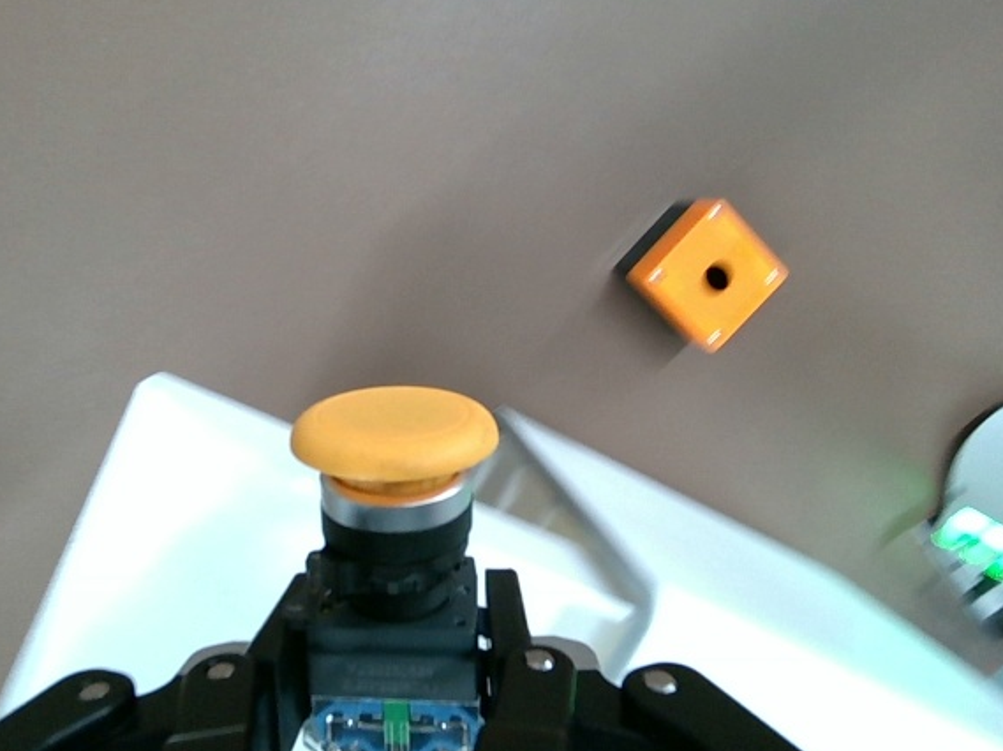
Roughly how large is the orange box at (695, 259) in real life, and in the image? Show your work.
Real span ~ 9.8 cm
Edge pixels: (656, 222), (752, 313)
Apparent span = sqrt((752 - 656)**2 + (313 - 222)**2) = 132 px
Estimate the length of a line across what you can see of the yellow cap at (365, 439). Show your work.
Real span ~ 3.9 cm
Edge pixels: (291, 439), (497, 439)
Apparent span = 497 - 291 = 206 px
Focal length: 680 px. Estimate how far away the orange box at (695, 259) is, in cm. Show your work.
Distance = focal length * real span / apparent span = 680 * 9.8 / 132 = 50.5 cm
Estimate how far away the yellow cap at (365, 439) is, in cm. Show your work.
Distance = focal length * real span / apparent span = 680 * 3.9 / 206 = 12.9 cm
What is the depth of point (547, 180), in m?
0.502
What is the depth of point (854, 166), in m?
0.533
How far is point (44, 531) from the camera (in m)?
0.513
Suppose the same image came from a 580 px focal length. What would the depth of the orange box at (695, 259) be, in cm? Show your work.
Distance = focal length * real span / apparent span = 580 * 9.8 / 132 = 43.1 cm
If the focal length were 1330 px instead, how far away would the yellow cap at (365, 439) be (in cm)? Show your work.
Distance = focal length * real span / apparent span = 1330 * 3.9 / 206 = 25.2 cm
